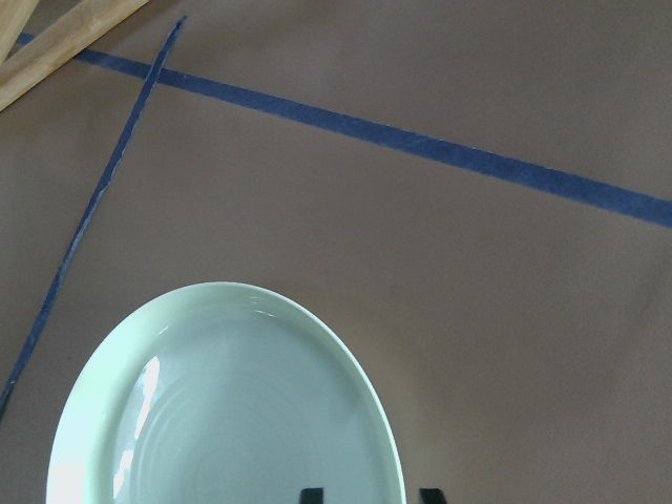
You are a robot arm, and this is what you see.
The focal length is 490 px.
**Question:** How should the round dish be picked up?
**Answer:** Grip it gently by its raised rim and keep it level.

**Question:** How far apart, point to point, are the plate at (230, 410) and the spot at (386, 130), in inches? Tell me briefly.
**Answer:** Somewhere around 6.1 inches.

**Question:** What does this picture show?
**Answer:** A shiny, pale round dish sits on a brown surface marked with dark blue lines, with light wooden pieces in the top left corner.

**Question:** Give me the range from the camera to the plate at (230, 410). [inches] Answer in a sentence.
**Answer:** The depth is 9.2 inches.

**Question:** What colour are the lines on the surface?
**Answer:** The lines are dark blue.

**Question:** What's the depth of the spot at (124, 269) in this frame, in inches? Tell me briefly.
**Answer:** Roughly 11.2 inches.

